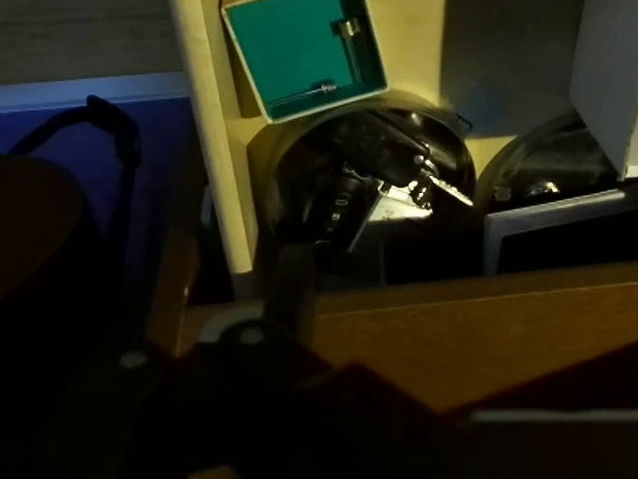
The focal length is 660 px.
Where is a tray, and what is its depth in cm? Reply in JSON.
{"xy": [296, 43], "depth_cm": 35.0}
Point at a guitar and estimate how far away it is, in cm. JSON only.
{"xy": [10, 254], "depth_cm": 70.8}
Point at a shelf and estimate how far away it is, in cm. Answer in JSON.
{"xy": [435, 344], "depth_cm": 33.7}
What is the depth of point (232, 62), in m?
0.350
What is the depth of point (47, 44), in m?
1.313
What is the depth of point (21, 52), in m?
1.316
